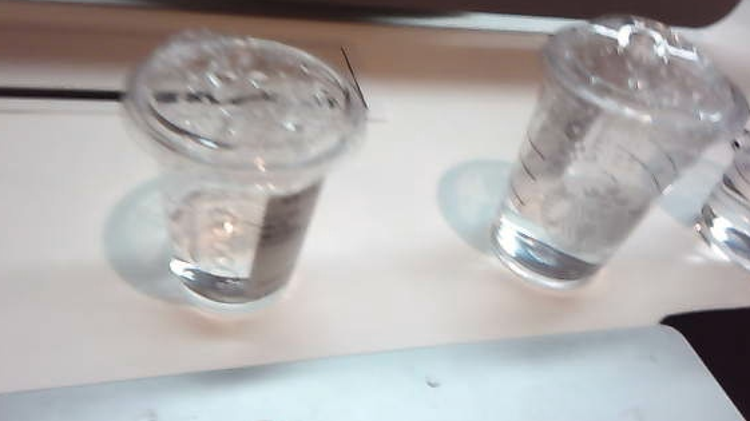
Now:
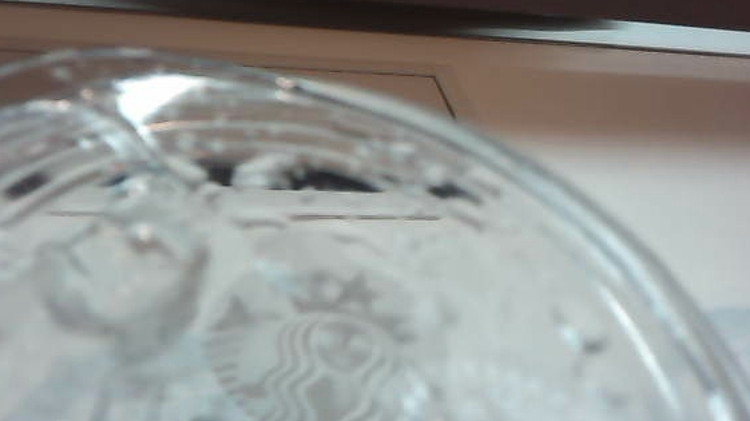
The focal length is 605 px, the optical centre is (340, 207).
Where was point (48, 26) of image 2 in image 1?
[99, 16]
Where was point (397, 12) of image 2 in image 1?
[318, 6]
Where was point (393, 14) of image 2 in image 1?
[316, 7]
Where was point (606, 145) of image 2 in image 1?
[440, 85]
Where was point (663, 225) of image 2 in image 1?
[461, 125]
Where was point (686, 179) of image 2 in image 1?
[483, 103]
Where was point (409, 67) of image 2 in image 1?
[326, 41]
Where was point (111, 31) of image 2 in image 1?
[138, 19]
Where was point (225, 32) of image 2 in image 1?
[208, 20]
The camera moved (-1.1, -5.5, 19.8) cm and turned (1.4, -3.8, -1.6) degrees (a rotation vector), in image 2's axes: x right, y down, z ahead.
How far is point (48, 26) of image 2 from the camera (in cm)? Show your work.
In image 1: (99, 16)
Lens distortion: small
Corrected for the turn = (99, 16) rotated by (-1.4, 3.8, 1.6) degrees = (151, 30)
Shift in x = 151 − 48 = 103 px
Pixels from centre = 151 − 340 = -189 px
Depth = (focal length × move right − pixels from centre × move ahead) / shift = (605 × (-1.1) − (-189) × 19.8) / 103 = (-665.5 − (-3742.2)) / 103 = 3076.7 / 103 = 29.9 cm
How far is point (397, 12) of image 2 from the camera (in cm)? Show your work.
In image 1: (318, 6)
Lens distortion: small
Corrected for the turn = (318, 6) rotated by (-1.4, 3.8, 1.6) degrees = (364, 22)
Shift in x = 364 − 397 = -33 px
Pixels from centre = 364 − 340 = 24 px
Depth = (focal length × move right − pixels from centre × move ahead) / shift = (605 × (-1.1) − 24 × 19.8) / (-33) = (-665.5 − 475.2) / (-33) = -1140.7 / (-33) = 34.6 cm
